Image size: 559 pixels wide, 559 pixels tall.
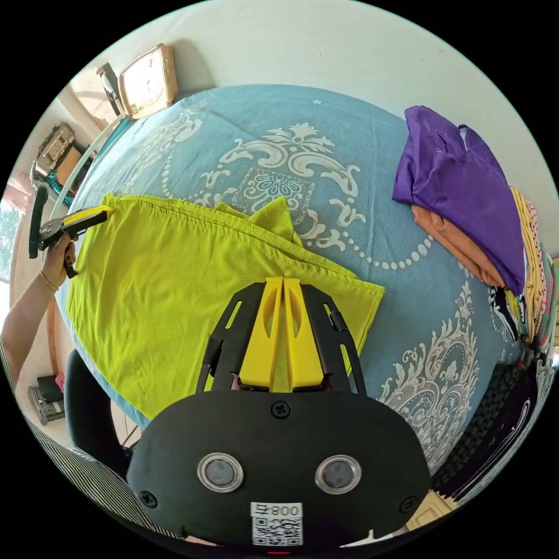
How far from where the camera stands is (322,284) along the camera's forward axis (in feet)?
0.72

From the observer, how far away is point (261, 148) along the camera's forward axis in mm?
283

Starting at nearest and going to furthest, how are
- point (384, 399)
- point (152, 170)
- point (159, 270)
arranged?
point (384, 399), point (159, 270), point (152, 170)

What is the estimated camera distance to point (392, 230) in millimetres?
245

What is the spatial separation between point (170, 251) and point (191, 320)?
0.13m

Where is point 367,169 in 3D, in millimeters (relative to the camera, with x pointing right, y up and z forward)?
(182, 239, 265)

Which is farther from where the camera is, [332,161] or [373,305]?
[332,161]

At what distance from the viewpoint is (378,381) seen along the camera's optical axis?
207 mm

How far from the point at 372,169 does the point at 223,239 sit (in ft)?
1.10

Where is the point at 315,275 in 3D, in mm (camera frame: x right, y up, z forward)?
(47, 11, 222)

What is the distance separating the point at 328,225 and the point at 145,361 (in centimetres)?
41.4

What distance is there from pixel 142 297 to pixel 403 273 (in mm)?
470

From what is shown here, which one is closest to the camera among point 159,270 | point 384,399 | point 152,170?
point 384,399

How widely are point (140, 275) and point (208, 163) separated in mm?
281

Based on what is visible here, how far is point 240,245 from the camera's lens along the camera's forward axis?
0.24m

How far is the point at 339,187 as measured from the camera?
0.861 ft

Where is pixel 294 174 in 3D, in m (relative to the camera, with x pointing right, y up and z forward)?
(0.026, 0.207, 0.270)

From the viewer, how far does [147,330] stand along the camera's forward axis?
0.750 feet

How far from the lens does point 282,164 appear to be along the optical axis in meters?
0.28

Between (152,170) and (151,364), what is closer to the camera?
(151,364)

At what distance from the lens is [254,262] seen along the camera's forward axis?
23.2cm

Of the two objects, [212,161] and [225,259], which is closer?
[225,259]

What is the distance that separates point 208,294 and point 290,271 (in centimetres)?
12.9
